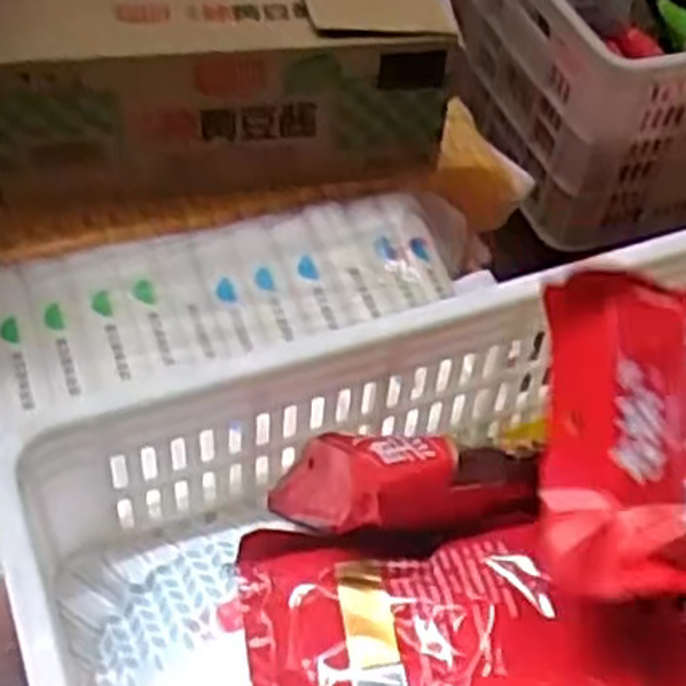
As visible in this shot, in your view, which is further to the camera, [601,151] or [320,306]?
[601,151]

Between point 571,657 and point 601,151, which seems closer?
point 571,657

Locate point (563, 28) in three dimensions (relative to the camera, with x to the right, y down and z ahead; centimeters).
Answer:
(27.4, -39.2, 130.0)

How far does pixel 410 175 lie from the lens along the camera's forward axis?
3.149 feet

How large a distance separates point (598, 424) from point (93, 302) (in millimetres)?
466

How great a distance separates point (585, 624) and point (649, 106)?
2.838 ft

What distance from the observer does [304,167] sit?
0.934m

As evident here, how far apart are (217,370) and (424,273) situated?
37.2cm

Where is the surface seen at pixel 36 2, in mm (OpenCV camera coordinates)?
(-246, -273, 848)

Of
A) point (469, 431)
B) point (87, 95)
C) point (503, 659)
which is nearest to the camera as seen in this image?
point (503, 659)

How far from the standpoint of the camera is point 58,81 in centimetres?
81.5

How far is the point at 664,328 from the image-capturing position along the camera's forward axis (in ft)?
1.609

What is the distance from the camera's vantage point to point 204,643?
1.756 feet

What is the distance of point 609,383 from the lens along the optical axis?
49.8cm

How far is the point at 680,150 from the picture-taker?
1379 mm

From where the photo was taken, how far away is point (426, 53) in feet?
2.837

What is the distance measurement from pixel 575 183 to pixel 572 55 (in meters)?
0.166

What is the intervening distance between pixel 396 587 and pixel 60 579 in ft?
0.637

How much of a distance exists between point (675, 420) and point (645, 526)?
0.051 m

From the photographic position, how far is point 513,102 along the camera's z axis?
1427 mm

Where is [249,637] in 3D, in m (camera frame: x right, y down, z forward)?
(-0.048, 0.151, 0.535)

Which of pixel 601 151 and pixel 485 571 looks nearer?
pixel 485 571

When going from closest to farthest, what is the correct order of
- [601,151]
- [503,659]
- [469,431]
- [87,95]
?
[503,659] → [469,431] → [87,95] → [601,151]
